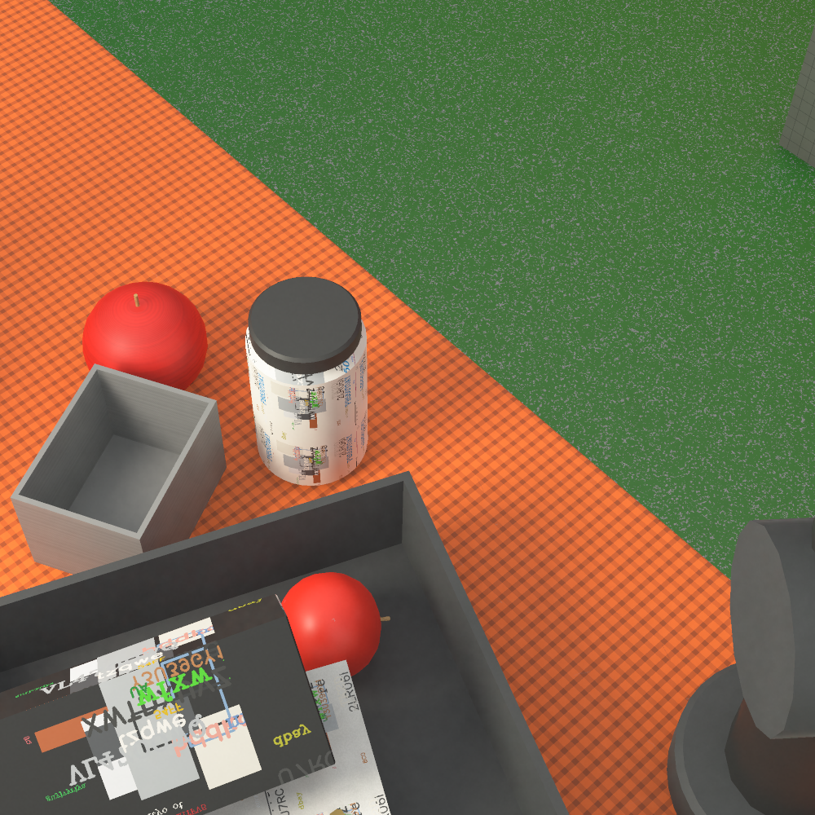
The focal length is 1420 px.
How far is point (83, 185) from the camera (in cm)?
111.3
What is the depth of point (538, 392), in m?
2.09
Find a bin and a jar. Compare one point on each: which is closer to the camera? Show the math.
Bin: at (120, 473), depth: about 94.6 cm
Jar: at (308, 380), depth: about 85.3 cm
Comparison: 85.3 < 94.6
Closer: jar
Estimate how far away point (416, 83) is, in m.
2.49
